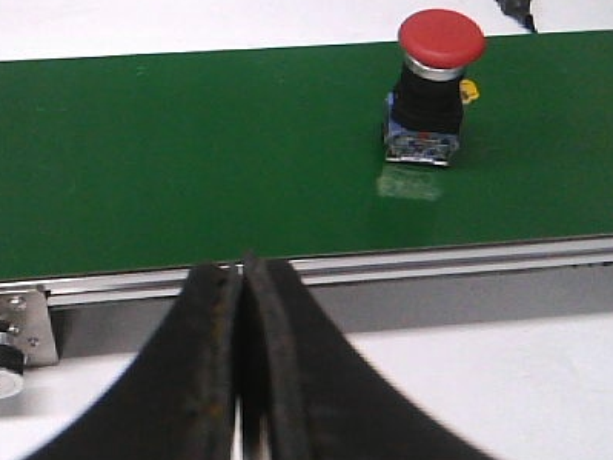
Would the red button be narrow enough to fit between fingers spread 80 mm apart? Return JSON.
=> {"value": true}
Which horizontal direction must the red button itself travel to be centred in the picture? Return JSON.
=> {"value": "left"}
